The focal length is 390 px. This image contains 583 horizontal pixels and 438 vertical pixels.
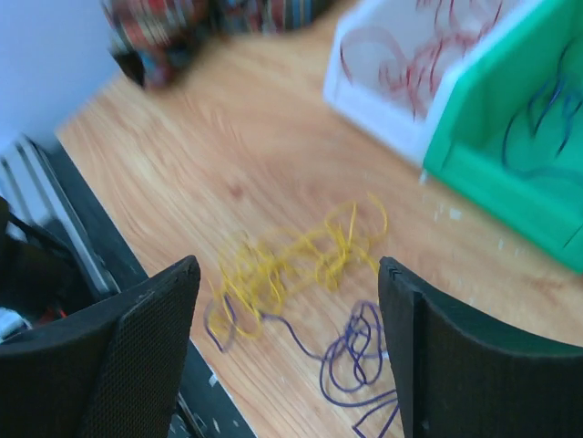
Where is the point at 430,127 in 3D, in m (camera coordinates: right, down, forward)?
(0.096, -0.063, 0.267)

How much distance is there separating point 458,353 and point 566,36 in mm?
298

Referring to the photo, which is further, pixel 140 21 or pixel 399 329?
pixel 140 21

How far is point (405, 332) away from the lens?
0.11 metres

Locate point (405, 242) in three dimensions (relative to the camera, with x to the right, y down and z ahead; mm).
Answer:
(86, 17, 291)

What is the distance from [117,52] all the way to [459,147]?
411 millimetres

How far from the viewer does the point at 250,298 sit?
320 mm

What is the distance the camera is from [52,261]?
37.8 centimetres

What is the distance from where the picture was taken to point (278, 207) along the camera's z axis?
0.35 m

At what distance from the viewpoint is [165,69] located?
1.572 feet

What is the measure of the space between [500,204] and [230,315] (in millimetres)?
216

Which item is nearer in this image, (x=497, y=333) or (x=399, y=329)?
(x=497, y=333)

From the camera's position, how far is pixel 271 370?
28.6cm

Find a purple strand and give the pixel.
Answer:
[351,350]

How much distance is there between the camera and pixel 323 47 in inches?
16.98

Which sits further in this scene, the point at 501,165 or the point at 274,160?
the point at 274,160

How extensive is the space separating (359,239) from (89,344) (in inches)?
9.80

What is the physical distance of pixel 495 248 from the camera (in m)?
0.26
